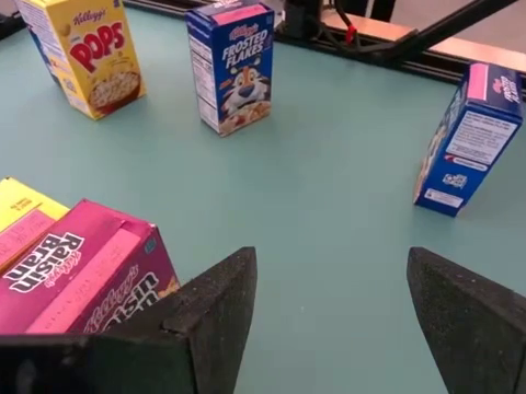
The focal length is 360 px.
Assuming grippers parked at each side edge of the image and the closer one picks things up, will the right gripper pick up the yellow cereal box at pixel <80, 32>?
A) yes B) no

B

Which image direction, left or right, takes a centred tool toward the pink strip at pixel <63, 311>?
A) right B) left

B

